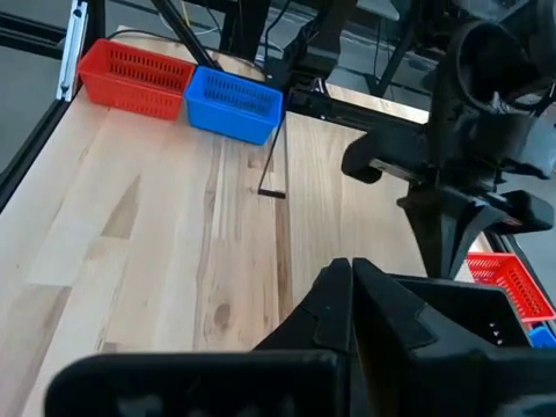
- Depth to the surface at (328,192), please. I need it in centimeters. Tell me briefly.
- Relative to the camera, the surface at (328,192) sits at a depth of 39.8 cm.
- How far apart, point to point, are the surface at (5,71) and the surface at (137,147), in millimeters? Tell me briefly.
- The 3D distance between the surface at (5,71) and the surface at (137,147) comes to 1841 mm.
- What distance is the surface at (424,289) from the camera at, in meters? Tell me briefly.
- Seen from the camera, the surface at (424,289) lies at a depth of 0.284 m.
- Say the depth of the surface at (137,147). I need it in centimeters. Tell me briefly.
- In this image, the depth of the surface at (137,147) is roughly 58.3 cm.
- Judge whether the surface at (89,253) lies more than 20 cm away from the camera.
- Yes
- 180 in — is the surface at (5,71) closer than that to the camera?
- Yes
